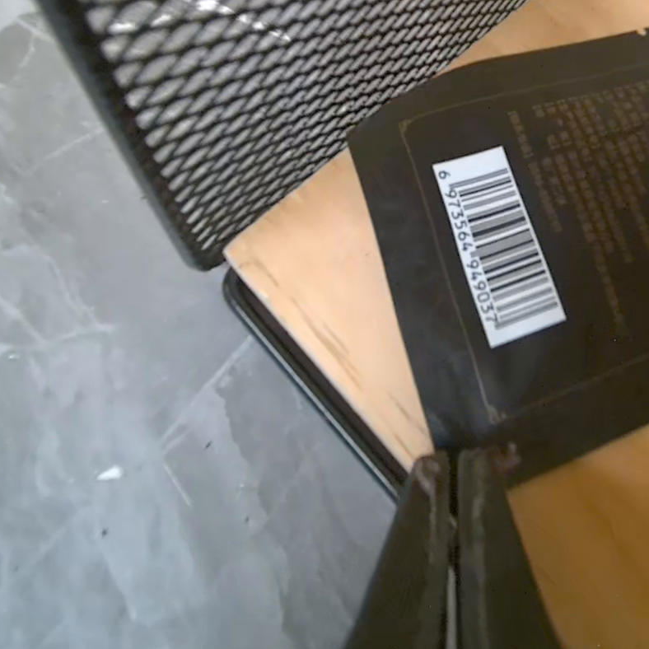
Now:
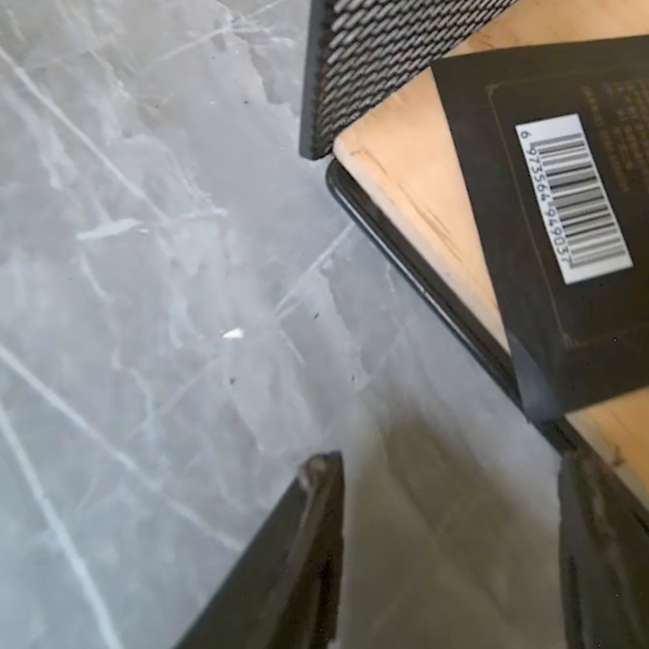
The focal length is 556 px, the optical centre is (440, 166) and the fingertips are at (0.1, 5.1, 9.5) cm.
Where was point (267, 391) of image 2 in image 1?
[145, 543]
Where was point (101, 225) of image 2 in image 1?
out of view
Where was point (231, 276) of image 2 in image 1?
[112, 404]
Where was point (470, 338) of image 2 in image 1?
[377, 465]
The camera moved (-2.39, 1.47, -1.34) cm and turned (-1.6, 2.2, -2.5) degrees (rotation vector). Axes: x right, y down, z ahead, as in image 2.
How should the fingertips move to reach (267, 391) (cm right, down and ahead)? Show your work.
Match in image 1: (145, 543)
Lens distortion: small
Corrected for the turn = (145, 543) rotated by (1.6, -2.2, 2.5) degrees = (107, 515)
Disparity in x = 107 - 267 = -160 px
Pixels from centre = 107 - 440 = -333 px
Depth = (focal length * move right - pixels from centre * move ahead) / disparity = (556 * (-2.39) - (-333) * (-1.34)) / (-160) = (-1328.84 - 446.22) / (-160) = -1775.06 / (-160) = 11.1 cm
Right of the camera ~ -3.5 cm
Down from the camera ~ 4.2 cm
Offset = (right, down, depth) - fingertips = (-3.5, 4.2, 11.1) - (0.1, 5.1, 9.5) = (-3.6, -0.9, 1.6) cm
If I closed now, would that point be between the fingertips? no
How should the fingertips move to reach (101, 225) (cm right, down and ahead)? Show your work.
Match in image 1: out of view, so can't triangulate
Depth ~ 11.5 cm
Right of the camera = (x - centre x) * depth / focal length = (101 - 440) * 11.5 / 556 = -7.0 cm
Down from the camera = (y - centre y) * depth / focal length = (225 - 166) * 11.5 / 556 = 1.2 cm
Offset = (right, down, depth) - fingertips = (-7.0, 1.2, 11.5) - (0.1, 5.1, 9.5) = (-7.1, -3.9, 2.0) cm
If I closed now, would that point be between the fingertips? no
